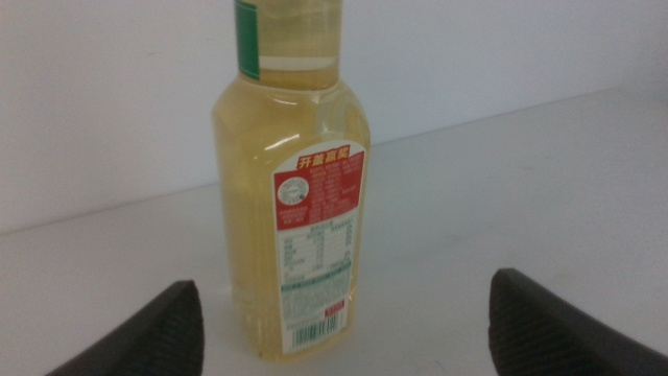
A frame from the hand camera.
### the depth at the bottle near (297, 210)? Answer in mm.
194

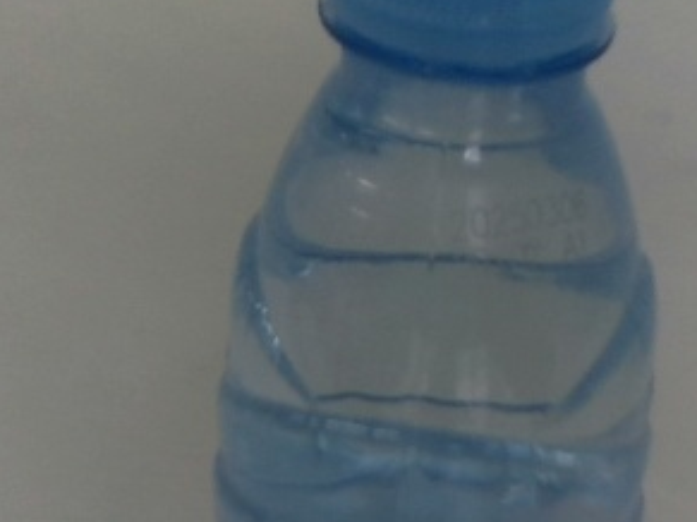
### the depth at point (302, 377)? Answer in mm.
290

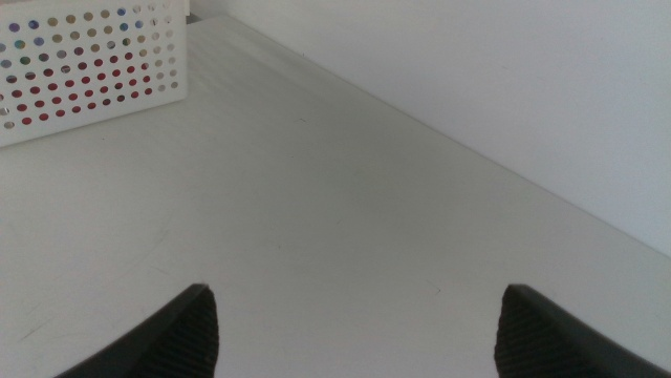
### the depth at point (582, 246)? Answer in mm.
477

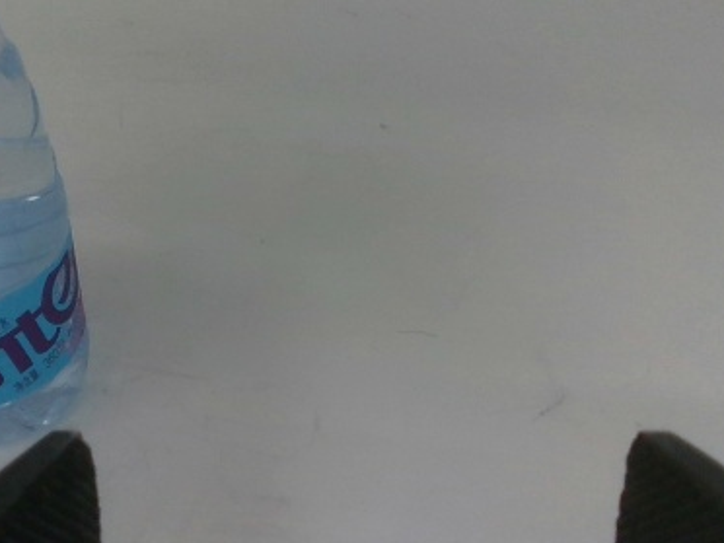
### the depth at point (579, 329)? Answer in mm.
323

